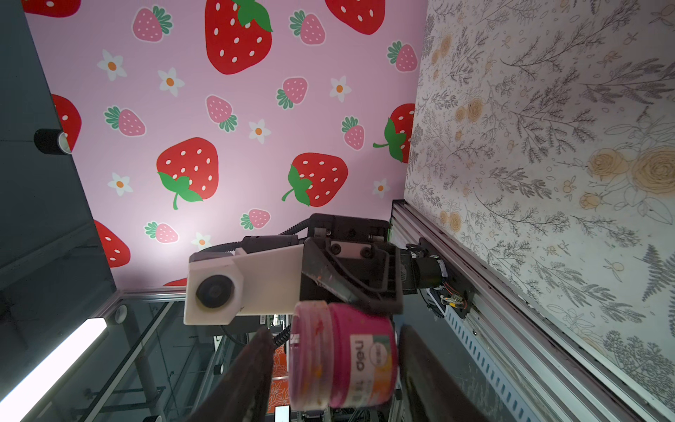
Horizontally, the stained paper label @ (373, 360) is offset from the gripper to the right.
